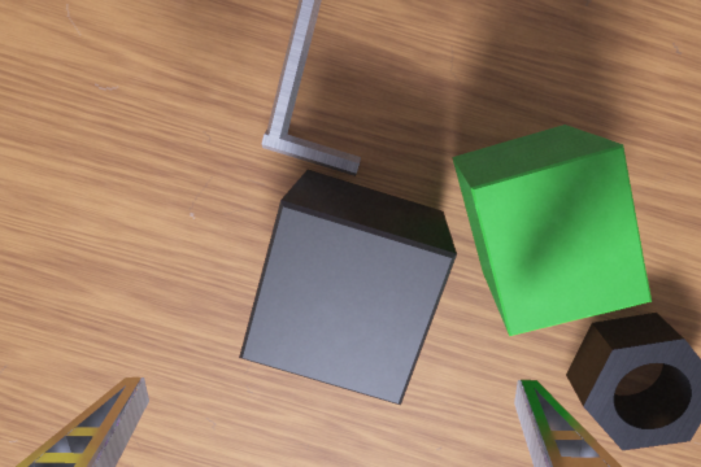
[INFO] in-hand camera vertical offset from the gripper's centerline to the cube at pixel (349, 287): 0.4 in up
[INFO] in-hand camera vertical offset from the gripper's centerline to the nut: 2.1 in down
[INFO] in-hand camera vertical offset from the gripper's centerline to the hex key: 1.9 in up
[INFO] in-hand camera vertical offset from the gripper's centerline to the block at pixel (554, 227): 1.1 in up
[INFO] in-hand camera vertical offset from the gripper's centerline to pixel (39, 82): 2.0 in up
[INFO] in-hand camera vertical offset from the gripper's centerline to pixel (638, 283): 0.5 in up
